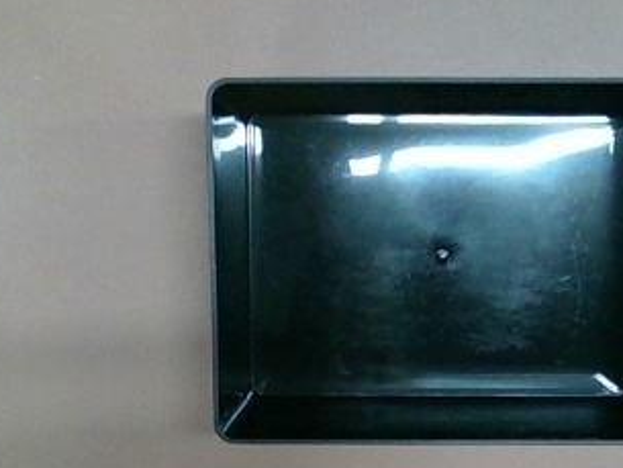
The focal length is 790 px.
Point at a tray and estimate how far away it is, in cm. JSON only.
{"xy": [454, 258], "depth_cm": 61.7}
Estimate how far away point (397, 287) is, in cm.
62.1
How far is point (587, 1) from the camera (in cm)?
59.1
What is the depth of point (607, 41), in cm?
59.5
